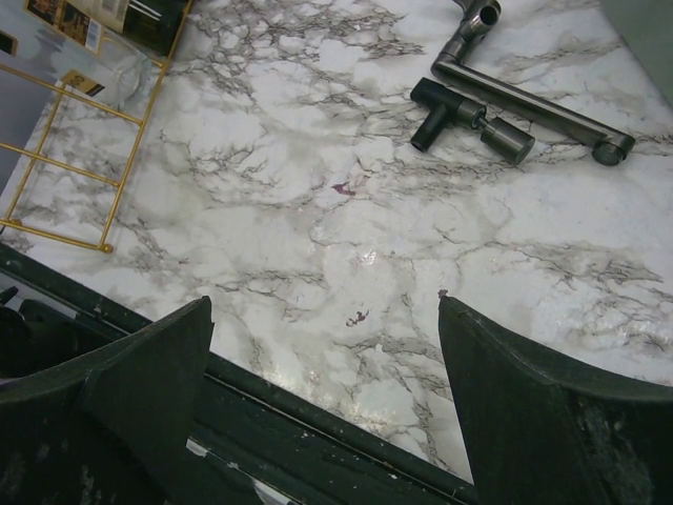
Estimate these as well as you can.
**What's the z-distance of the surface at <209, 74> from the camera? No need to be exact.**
About 0.53 meters from the camera.

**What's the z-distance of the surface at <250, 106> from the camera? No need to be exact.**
About 0.49 meters from the camera.

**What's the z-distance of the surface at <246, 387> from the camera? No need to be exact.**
About 0.42 meters from the camera.

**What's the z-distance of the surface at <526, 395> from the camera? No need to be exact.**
About 0.08 meters from the camera.

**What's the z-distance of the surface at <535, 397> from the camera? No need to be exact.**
About 0.08 meters from the camera.

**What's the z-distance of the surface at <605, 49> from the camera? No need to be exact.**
About 0.38 meters from the camera.

